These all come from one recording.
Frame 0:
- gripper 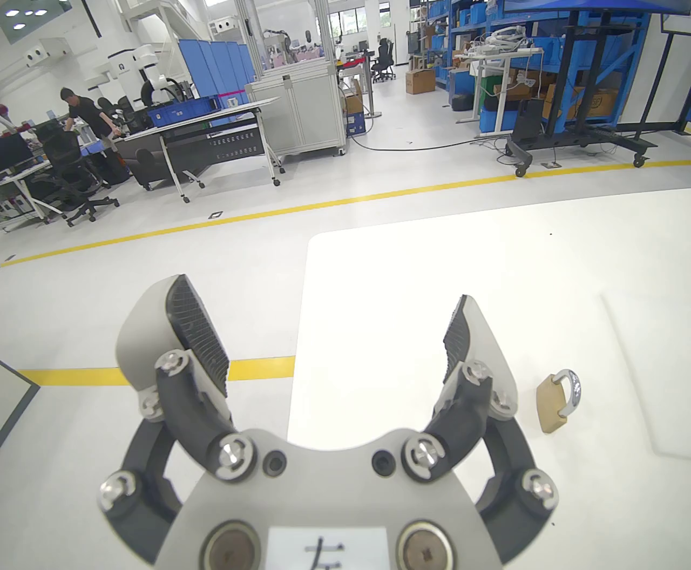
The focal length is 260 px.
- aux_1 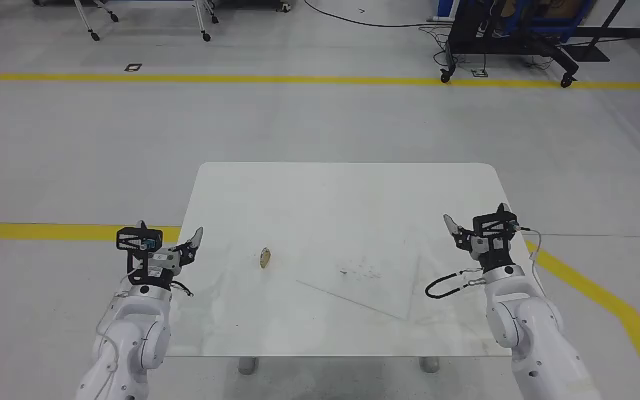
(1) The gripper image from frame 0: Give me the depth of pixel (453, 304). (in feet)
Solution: 1.1 feet
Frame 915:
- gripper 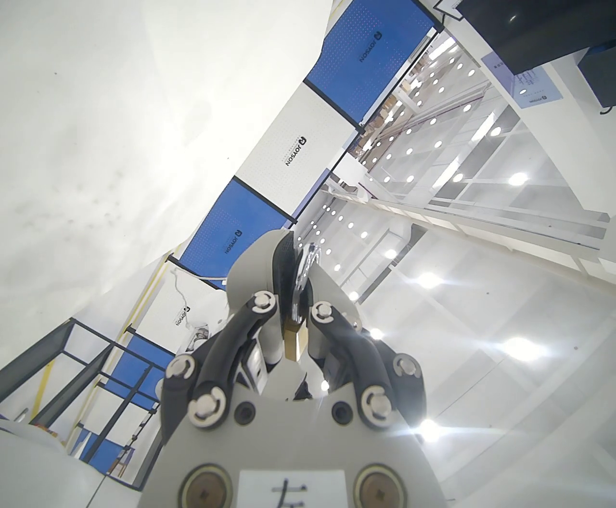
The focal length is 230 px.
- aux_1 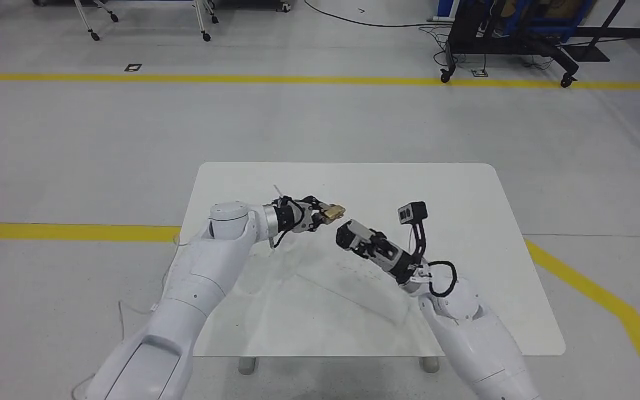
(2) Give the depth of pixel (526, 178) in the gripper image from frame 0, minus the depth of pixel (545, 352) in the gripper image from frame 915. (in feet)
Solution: -5.0 feet
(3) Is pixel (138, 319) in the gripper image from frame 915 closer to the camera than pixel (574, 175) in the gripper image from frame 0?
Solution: No
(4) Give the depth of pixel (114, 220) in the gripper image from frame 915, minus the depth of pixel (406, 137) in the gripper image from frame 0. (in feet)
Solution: -9.1 feet
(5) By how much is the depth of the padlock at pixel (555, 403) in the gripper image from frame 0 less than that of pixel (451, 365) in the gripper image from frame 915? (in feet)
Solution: 14.2 feet
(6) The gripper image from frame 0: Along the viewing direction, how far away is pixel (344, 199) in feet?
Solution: 7.1 feet
